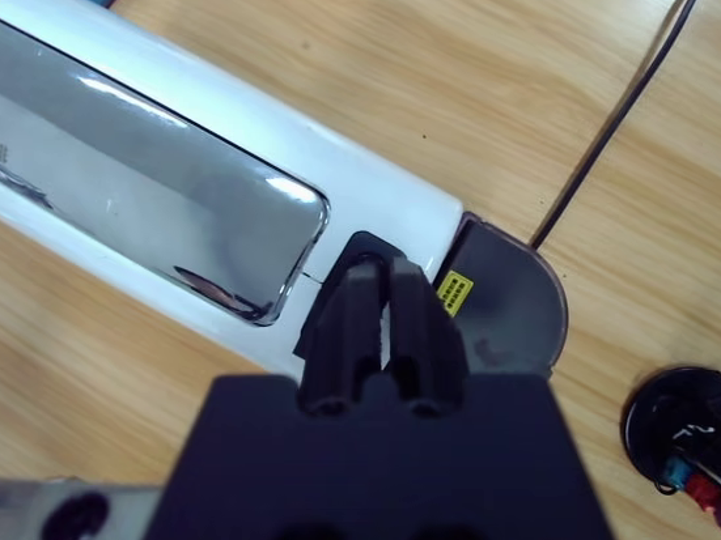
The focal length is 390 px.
viewer distance to the spot at (97, 463): 37.7 centimetres.
the yellow label @ (456, 292) distance to camera: 17.3 centimetres.
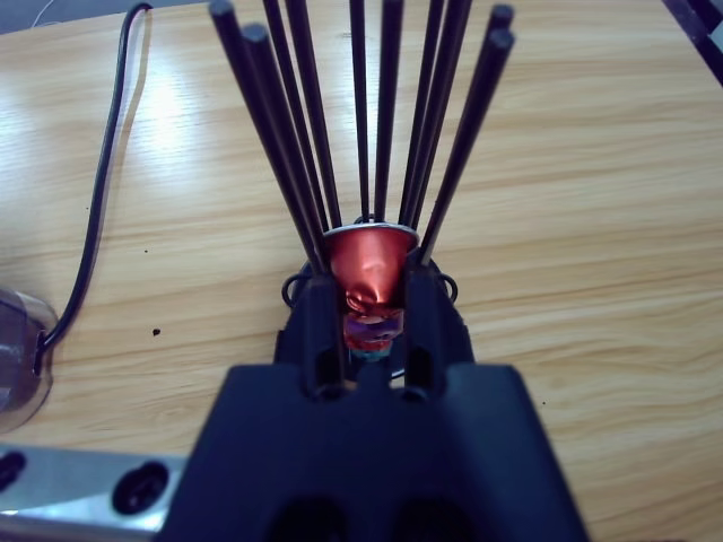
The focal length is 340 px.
viewer distance to the red capsule @ (372, 268): 9.9 centimetres.
the spot at (151, 106) distance to camera: 29.4 centimetres.
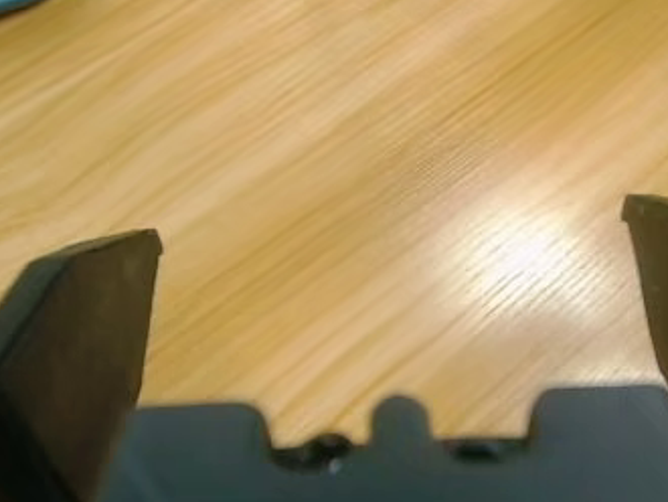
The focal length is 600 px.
viewer distance to the spot at (610, 39): 33.4 centimetres.
the spot at (397, 23) distance to camera: 32.7 centimetres.
